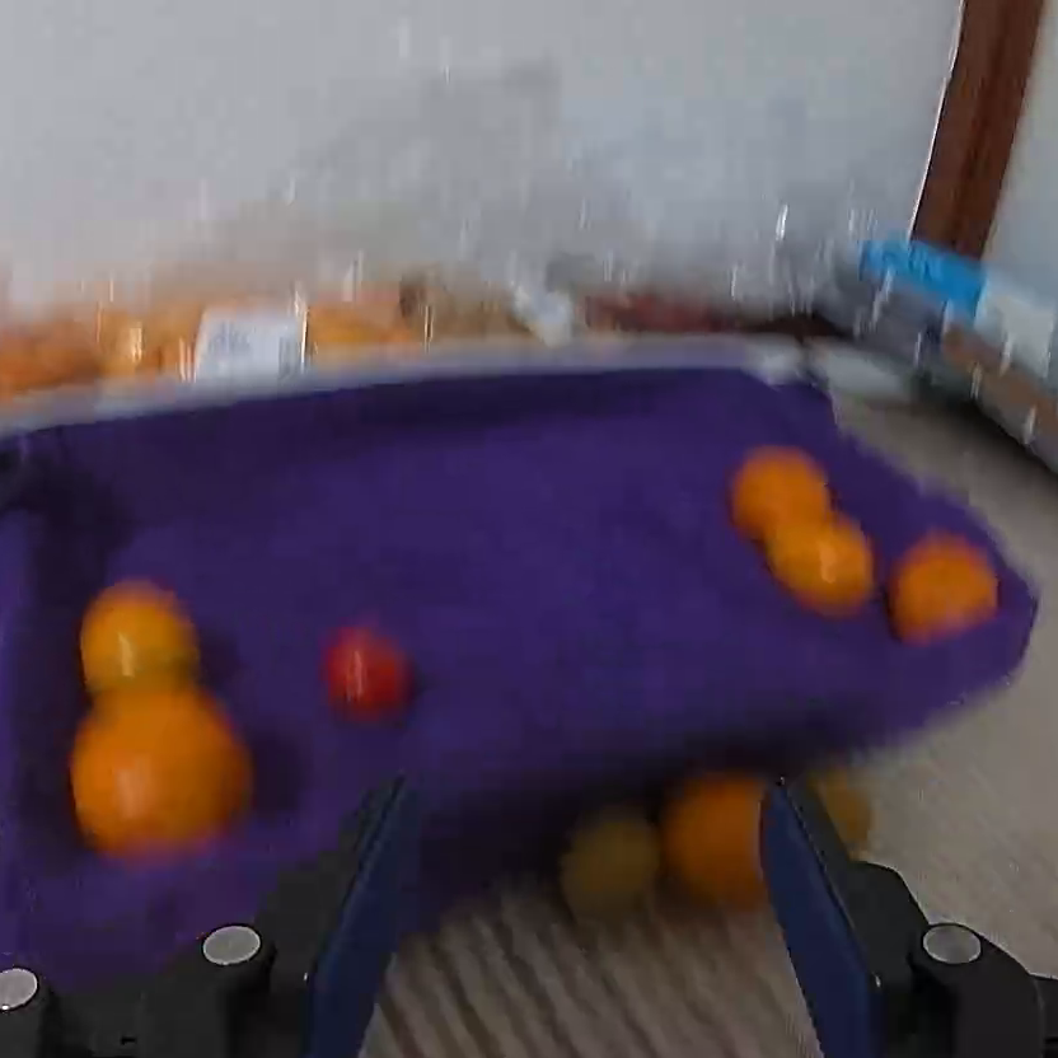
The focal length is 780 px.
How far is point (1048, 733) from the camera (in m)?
0.256
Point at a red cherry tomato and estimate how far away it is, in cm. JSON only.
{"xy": [365, 666], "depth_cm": 20.1}
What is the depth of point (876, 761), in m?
0.235
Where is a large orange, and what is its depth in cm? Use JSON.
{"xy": [160, 769], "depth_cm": 14.3}
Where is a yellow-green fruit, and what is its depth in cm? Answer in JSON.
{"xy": [613, 851], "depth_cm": 17.2}
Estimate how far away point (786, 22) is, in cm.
47.6
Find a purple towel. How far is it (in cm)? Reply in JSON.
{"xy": [535, 534], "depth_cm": 28.7}
